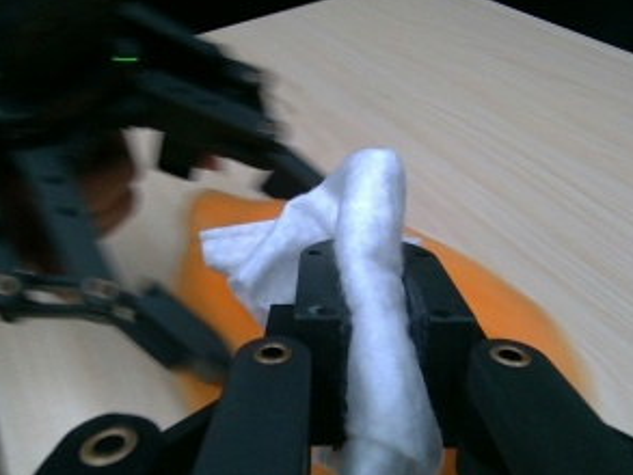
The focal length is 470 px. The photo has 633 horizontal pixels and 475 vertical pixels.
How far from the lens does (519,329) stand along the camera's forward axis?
0.812 ft

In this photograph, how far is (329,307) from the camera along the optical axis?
76 millimetres

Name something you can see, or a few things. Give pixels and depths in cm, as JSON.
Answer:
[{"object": "white wipe", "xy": [368, 253], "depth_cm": 8.9}]

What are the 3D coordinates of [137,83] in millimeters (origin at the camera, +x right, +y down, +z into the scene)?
(-57, -49, 150)

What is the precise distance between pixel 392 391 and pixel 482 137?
1.112 feet

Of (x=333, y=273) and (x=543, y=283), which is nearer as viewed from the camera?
(x=333, y=273)

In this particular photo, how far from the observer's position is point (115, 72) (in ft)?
0.468

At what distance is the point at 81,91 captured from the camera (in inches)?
5.35

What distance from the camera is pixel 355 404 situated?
0.075 m

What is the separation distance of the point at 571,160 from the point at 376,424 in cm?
34.1

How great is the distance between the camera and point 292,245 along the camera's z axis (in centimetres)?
11.5

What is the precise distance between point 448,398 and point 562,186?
0.985 ft

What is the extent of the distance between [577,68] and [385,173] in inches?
17.45

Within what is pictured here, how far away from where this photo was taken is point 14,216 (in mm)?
142

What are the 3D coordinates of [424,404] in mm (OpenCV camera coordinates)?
(17, 26, 74)

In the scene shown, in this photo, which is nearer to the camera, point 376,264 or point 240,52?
point 376,264

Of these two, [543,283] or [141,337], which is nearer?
[141,337]

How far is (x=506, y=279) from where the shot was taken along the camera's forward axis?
0.894 ft
